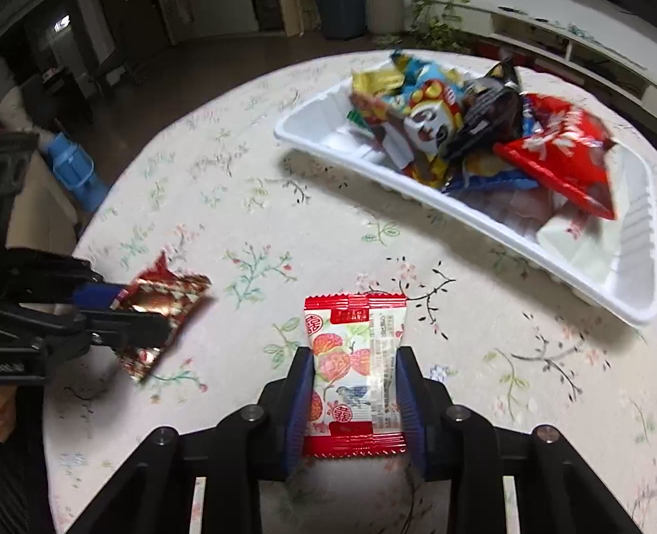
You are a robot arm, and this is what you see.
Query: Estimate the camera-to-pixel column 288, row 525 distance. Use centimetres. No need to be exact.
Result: 9 cm.
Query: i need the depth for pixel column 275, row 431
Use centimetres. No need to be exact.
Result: 7 cm.
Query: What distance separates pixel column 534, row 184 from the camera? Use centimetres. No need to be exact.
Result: 13 cm.
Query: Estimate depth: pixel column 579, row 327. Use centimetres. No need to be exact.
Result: 12 cm.
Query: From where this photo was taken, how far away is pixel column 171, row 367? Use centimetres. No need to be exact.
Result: 14 cm.
